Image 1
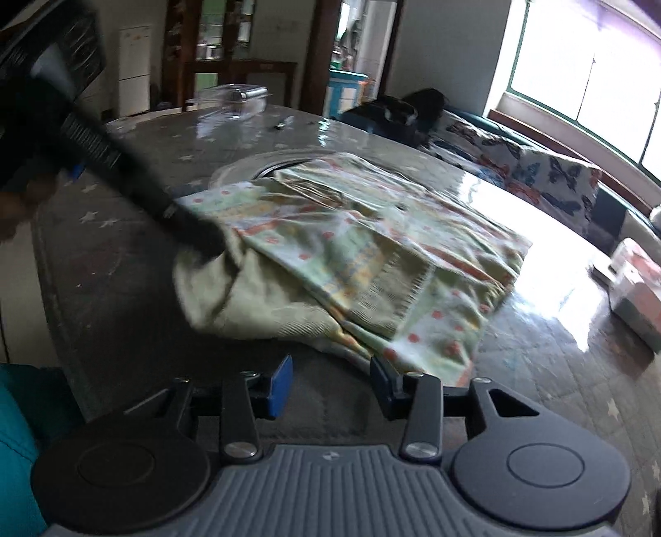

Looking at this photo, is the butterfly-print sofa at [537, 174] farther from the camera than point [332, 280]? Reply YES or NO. YES
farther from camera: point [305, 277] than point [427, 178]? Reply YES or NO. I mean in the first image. NO
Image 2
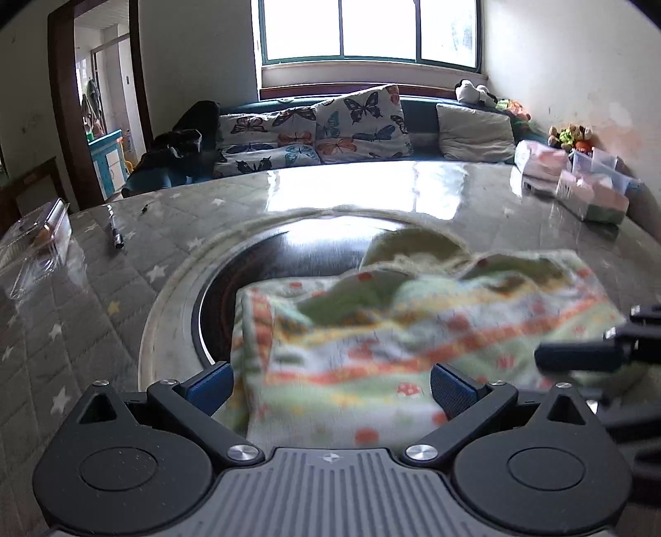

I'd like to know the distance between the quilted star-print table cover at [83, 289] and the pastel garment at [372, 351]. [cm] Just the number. 31.7
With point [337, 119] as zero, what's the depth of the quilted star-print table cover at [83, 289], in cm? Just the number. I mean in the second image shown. -135.0
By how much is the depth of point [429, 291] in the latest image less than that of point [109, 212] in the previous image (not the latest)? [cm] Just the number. 6.2
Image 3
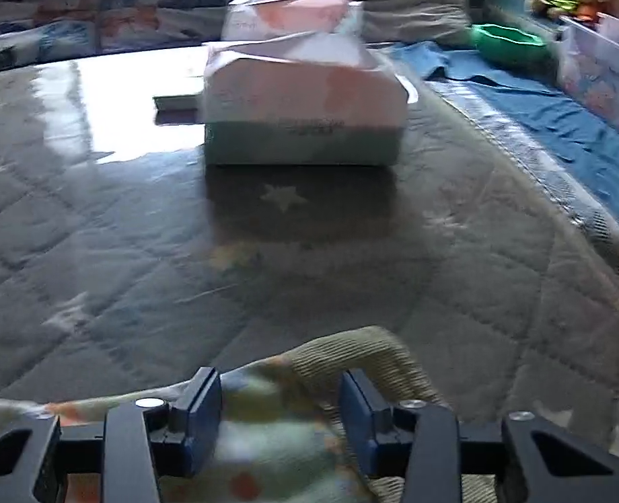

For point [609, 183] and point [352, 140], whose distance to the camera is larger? point [609, 183]
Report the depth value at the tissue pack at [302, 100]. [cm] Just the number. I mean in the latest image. 26.6
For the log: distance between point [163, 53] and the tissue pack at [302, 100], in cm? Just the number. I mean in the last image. 26.4
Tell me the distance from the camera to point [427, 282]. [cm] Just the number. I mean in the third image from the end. 24.6
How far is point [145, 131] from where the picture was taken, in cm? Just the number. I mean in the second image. 161.2
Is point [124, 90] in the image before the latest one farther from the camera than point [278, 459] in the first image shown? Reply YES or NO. YES
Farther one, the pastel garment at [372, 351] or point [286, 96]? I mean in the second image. point [286, 96]
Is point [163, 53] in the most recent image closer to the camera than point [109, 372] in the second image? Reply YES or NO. NO
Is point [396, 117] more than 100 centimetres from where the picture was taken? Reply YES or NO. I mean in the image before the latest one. YES
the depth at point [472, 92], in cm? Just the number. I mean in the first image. 161.2
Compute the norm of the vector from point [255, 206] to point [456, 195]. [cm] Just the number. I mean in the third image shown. 11.9
